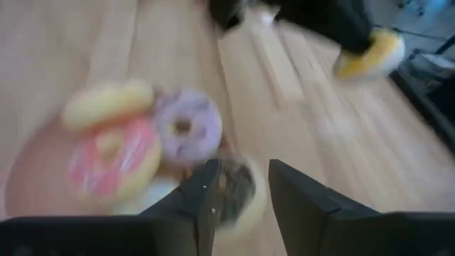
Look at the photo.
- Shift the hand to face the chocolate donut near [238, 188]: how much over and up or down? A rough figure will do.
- Left by 0 cm, down by 5 cm.
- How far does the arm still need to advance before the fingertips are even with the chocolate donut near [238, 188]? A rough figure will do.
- 5 cm.
